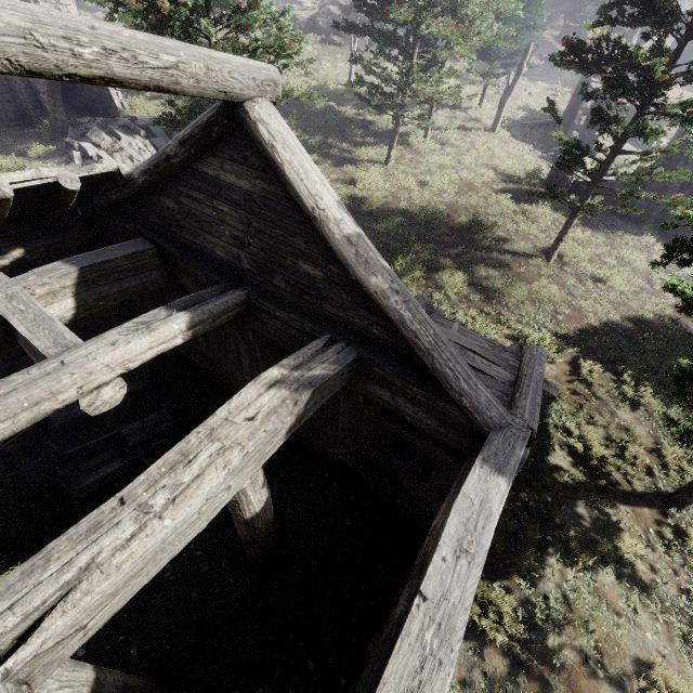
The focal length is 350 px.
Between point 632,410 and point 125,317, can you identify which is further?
point 632,410

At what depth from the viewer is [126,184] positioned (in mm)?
5871

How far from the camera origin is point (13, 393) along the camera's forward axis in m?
3.55

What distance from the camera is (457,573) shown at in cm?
277

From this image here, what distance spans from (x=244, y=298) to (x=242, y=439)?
8.79 ft

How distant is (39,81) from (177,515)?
24798 millimetres

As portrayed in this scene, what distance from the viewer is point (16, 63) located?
8.42 feet

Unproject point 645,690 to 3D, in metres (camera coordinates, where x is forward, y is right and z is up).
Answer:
(5.55, 4.80, -5.51)

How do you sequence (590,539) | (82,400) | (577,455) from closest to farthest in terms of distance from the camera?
1. (82,400)
2. (590,539)
3. (577,455)

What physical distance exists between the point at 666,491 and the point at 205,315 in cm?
1089

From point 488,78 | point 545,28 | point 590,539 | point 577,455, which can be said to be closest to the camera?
point 590,539

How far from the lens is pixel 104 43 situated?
286 centimetres

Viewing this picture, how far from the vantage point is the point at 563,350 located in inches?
443

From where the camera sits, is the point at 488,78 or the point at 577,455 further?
the point at 488,78

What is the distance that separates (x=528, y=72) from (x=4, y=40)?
56196 millimetres

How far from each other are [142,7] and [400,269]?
9574 millimetres

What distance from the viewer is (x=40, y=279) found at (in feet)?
16.2

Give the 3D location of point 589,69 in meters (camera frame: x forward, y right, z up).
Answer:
(10.66, 7.48, 8.51)

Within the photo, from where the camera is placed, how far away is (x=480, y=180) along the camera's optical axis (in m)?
19.8

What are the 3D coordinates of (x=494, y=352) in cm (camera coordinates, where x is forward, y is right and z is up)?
(583, 249, -10)

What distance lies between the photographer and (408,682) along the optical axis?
2275mm

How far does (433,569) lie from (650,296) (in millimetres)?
17107

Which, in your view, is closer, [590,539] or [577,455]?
[590,539]
